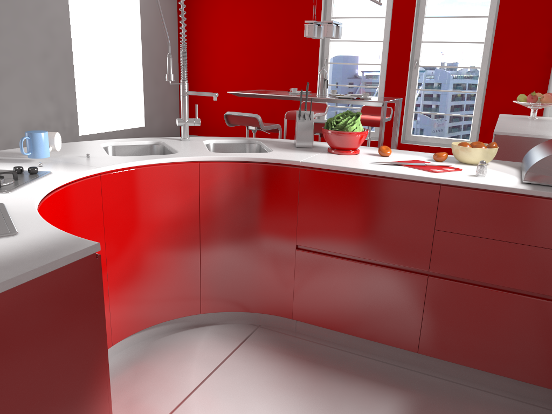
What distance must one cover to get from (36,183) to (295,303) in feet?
4.16

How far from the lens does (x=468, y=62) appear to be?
624 centimetres

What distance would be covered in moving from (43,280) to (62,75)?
18.9 ft

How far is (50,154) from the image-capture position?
2063 millimetres

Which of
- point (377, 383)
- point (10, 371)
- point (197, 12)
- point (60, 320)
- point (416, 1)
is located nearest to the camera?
point (10, 371)

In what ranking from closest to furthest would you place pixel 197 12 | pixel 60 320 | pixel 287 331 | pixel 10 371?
pixel 10 371 < pixel 60 320 < pixel 287 331 < pixel 197 12

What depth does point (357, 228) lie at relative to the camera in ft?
6.82

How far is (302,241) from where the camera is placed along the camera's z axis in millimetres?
2212

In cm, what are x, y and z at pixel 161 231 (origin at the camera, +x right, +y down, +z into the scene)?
(-51, 11, 215)

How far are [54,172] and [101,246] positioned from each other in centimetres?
35

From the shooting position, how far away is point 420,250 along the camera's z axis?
77.9 inches

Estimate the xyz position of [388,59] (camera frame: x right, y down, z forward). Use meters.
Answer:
(1.54, -2.02, 6.54)

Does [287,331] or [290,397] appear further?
[287,331]

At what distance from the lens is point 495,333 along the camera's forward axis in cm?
193

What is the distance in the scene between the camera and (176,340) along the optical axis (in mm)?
2296

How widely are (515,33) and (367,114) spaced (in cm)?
204

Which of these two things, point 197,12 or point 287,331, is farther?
point 197,12

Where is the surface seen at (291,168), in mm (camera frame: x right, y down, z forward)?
(71, -173, 2142)

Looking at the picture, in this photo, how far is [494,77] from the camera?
604cm

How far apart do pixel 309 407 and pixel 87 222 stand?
44.0 inches

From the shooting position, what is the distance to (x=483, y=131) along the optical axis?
20.5ft

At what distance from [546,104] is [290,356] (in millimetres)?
3648
